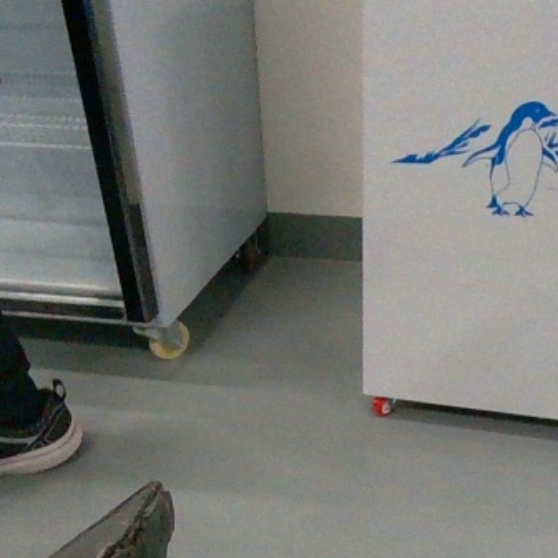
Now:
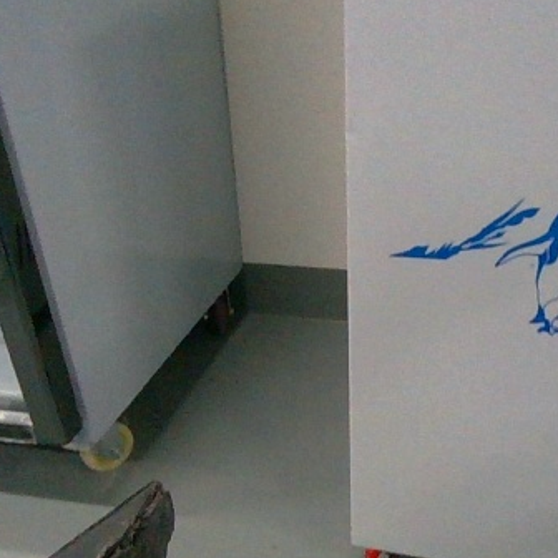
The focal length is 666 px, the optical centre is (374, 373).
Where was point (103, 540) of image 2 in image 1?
on the gripper
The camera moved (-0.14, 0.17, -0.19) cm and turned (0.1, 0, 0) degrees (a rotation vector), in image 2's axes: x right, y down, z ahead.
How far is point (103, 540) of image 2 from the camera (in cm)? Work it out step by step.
In image 1: it moves with the camera, so can't triangulate
Depth ≈ 8.2 cm
